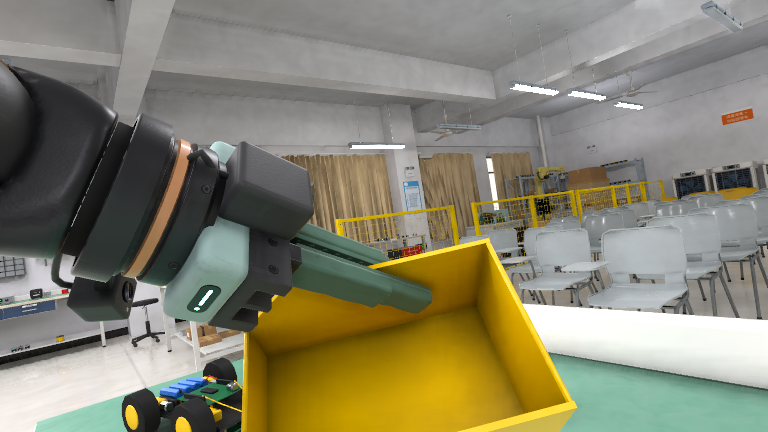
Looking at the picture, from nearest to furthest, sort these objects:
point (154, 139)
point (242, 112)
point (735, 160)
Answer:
point (154, 139) → point (242, 112) → point (735, 160)

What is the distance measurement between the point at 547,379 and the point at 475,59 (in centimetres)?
823.0

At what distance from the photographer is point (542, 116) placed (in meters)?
13.494

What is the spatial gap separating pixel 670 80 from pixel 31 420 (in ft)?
46.200

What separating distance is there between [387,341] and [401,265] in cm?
7.2

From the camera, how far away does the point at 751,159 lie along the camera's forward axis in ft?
32.313

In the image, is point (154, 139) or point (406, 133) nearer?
point (154, 139)

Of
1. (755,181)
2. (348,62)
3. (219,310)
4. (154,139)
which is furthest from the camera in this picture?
(755,181)

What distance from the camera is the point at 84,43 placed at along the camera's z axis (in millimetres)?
4231

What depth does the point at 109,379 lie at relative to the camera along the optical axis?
387.7cm

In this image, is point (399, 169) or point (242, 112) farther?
point (399, 169)

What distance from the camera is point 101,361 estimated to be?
469.9 cm

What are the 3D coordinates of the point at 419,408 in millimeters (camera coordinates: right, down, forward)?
(22, 119, 249)

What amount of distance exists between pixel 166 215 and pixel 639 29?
7846 millimetres

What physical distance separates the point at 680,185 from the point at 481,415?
42.628 ft

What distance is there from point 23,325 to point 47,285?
58.2cm

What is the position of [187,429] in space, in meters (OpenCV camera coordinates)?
(-0.238, 0.259, 0.490)

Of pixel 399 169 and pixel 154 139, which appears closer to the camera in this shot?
pixel 154 139

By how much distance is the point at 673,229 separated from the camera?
233.8 cm

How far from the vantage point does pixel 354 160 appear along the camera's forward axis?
29.811 feet

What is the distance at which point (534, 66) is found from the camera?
301.80 inches

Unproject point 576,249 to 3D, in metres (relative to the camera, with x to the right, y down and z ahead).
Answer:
(1.513, 0.263, 3.172)

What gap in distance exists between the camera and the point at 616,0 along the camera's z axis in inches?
242.46
